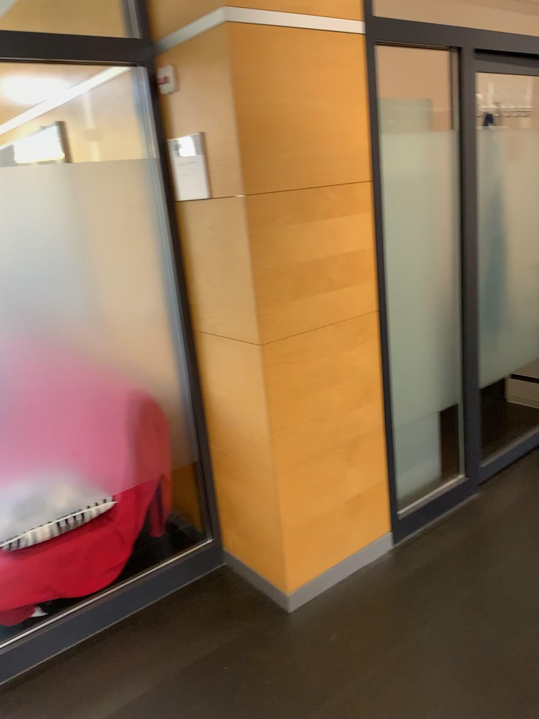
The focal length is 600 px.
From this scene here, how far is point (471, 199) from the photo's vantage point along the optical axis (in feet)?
9.37

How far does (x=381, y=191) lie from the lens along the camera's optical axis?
2551 millimetres

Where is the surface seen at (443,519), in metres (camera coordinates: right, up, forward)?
(0.83, -0.79, 2.81)

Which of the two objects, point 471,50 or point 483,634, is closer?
point 483,634

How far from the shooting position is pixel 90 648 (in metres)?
2.23

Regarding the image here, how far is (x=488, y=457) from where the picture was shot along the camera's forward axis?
127 inches

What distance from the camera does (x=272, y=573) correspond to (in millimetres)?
2322

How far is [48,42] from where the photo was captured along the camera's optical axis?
1.99m

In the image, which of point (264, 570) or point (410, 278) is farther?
point (410, 278)

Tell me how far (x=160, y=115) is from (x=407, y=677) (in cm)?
208

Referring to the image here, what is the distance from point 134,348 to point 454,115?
1671 millimetres

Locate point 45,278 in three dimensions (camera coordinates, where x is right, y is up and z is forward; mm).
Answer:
(-767, 252, 2049)

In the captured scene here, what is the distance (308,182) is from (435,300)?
0.95m

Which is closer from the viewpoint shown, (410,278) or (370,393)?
(370,393)

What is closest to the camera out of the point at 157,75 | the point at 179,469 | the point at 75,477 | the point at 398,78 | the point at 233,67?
the point at 233,67

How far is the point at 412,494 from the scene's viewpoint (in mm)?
2986

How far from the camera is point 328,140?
7.03ft

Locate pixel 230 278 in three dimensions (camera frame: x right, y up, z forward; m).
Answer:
(-0.13, 0.25, 2.04)

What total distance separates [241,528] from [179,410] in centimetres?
54

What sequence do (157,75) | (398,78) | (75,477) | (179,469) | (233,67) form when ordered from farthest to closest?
1. (179,469)
2. (398,78)
3. (75,477)
4. (157,75)
5. (233,67)

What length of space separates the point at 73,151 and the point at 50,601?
193cm

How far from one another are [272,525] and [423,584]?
2.22 feet

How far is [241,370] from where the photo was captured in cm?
211
